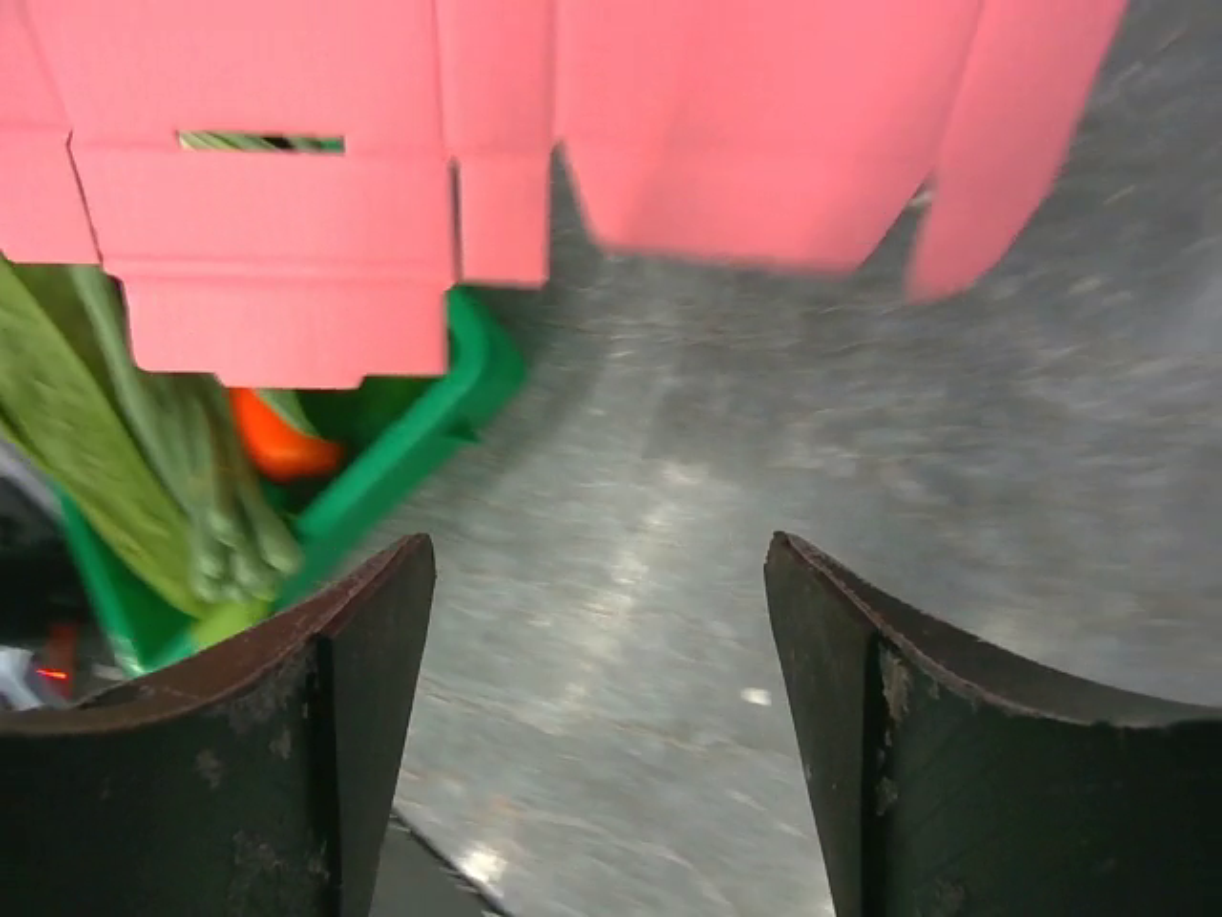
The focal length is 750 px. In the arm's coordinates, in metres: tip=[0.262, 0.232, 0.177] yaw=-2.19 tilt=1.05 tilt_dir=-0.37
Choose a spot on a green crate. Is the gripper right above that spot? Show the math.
Green crate: at (149, 635)
Spot straight below the gripper: (757, 545)
Gap right in the image ≈ -0.287 m
Gap up in the image ≈ -0.040 m
Image right, in the arm's axes = (cos(yaw), sin(yaw)) = (cos(-2.19), sin(-2.19)) = (-0.580, -0.814)
Image up, in the arm's axes = (-sin(yaw), cos(yaw)) = (0.814, -0.580)
Move = gap right × image right + gap up × image up = -0.287 × (-0.580, -0.814) + (-0.040) × (0.814, -0.580) = (0.134, 0.257) m
New position = tip + move = (0.262, 0.232) + (0.134, 0.257) = (0.396, 0.489) m
Length of the move = √(0.134² + 0.257²) = 0.290 m
Lined up (within 0.02 m)? 0.290 ≥ 0.02, so no
